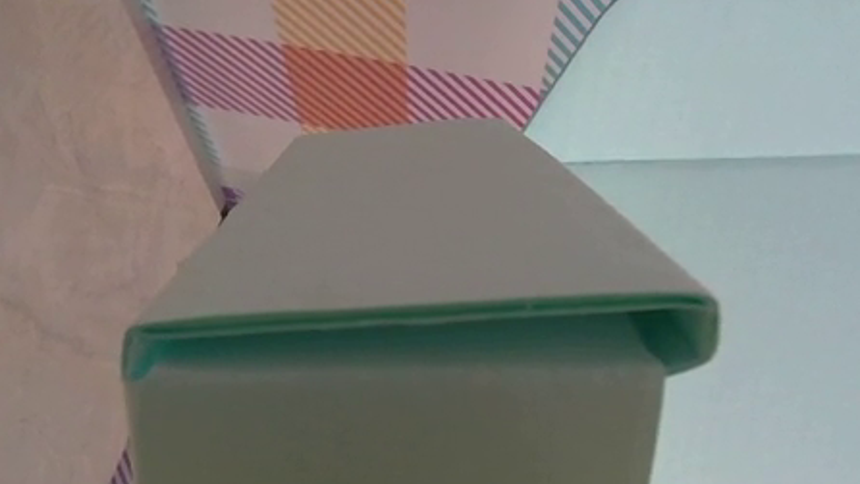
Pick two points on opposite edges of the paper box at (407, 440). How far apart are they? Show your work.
Physical span ≈ 4.0 cm
Endpoints: (134, 440), (654, 440)
Span in pixels = 654 − 134 = 520 px
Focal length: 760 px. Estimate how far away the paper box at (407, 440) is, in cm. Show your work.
Depth = focal length × physical span / span in pixels = 760 × 4.0 / 520 = 5.8 cm
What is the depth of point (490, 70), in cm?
48.0
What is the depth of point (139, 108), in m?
0.506
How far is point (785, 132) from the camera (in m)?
0.171
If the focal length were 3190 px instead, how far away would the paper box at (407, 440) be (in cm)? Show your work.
Depth = focal length × physical span / span in pixels = 3190 × 4.0 / 520 = 24.5 cm
